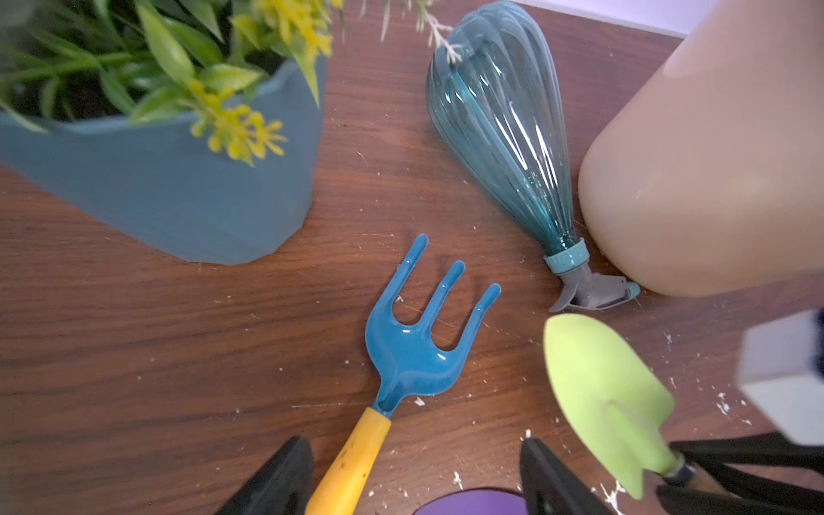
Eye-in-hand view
For someone facing the camera, would it be right to tell them the plant @ column 150, row 59 is on their right compared to the blue fork @ column 419, row 369?
Answer: yes
Does the blue fork @ column 419, row 369 miss out on being the more distant of it and the plant @ column 150, row 59 from the lens?
Answer: no
Which of the blue fork @ column 419, row 369 or the plant @ column 150, row 59 could a straight wire from the camera reach using the shorter length?
Answer: the plant
Along the camera's left-right direction, which way would the blue fork @ column 419, row 369 have to move to get closer to the plant @ column 150, row 59: left or right?
Answer: left
